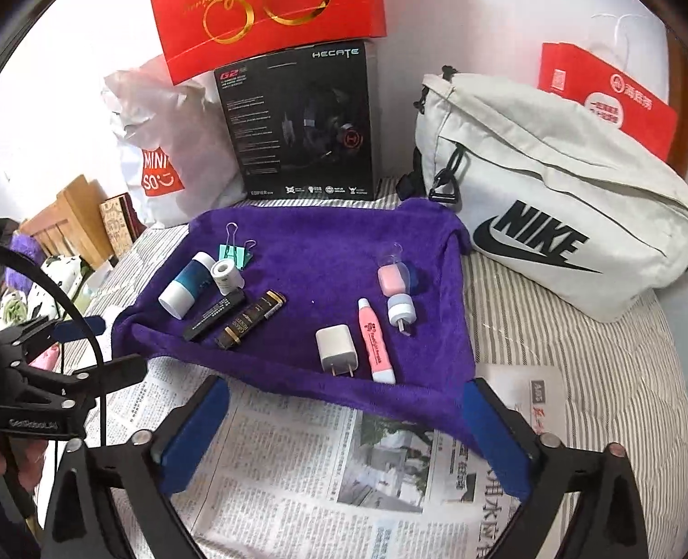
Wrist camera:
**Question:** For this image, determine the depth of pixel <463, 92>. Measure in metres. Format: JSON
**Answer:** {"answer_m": 0.211}

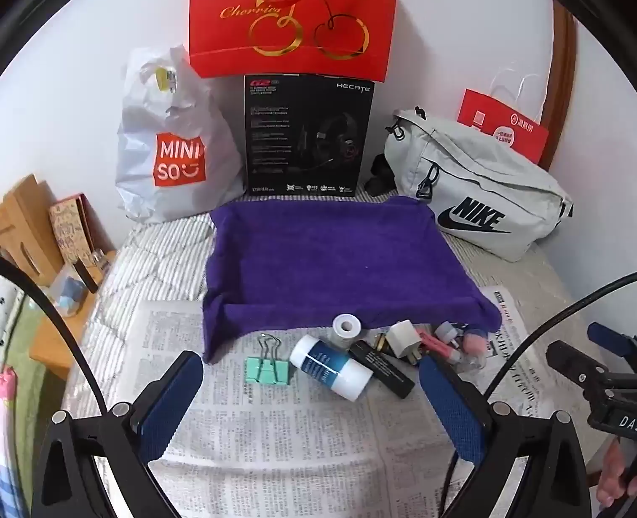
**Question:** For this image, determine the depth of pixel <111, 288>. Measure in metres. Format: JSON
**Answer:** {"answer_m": 0.292}

